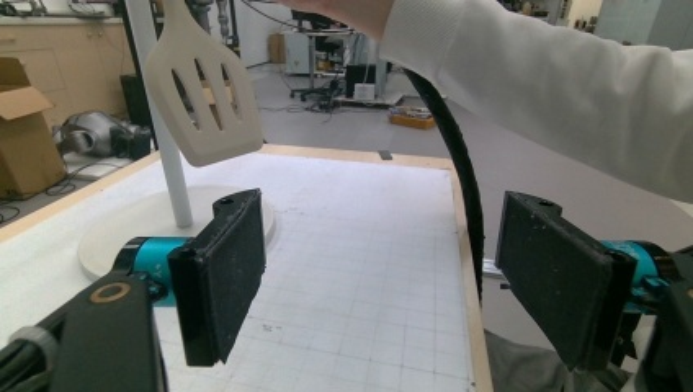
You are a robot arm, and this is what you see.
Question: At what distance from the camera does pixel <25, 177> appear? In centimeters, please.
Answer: ~177.7 centimeters

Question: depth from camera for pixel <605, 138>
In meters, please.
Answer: ~0.295 meters

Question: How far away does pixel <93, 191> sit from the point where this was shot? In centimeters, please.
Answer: ~50.9 centimeters

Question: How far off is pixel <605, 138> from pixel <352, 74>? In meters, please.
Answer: ~3.421 meters

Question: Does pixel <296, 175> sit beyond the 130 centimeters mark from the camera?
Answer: no

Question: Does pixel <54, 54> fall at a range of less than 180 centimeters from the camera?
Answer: no

